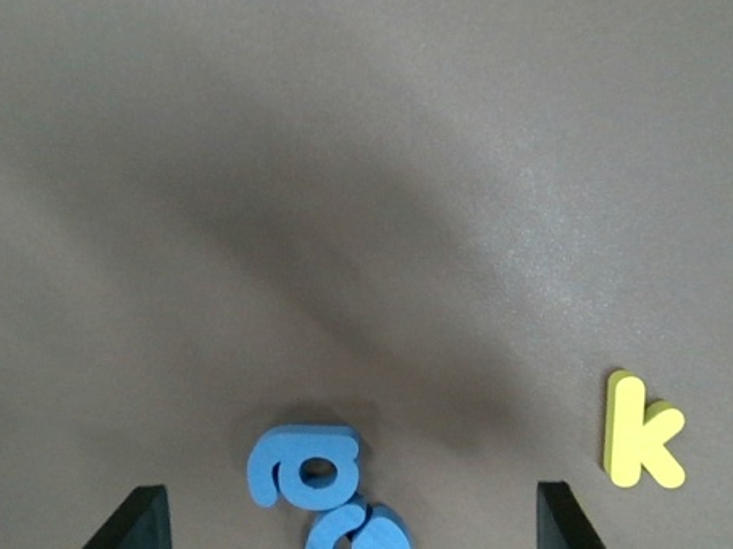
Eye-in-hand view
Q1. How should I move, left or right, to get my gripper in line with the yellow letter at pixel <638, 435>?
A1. Right.

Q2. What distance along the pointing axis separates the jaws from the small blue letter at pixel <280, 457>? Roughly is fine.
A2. About 2 centimeters.

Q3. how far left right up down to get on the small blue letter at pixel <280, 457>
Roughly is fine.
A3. Left by 2 centimeters; up by 0 centimeters.

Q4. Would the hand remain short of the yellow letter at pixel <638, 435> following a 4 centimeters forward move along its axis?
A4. Nope.

